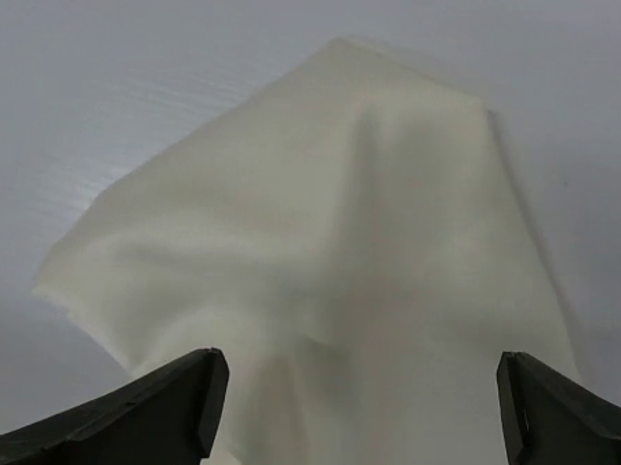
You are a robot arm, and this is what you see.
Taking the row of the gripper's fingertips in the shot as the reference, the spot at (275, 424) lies below it.
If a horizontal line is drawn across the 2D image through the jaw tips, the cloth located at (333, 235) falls above it.
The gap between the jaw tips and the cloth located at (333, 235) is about 0.075 meters.
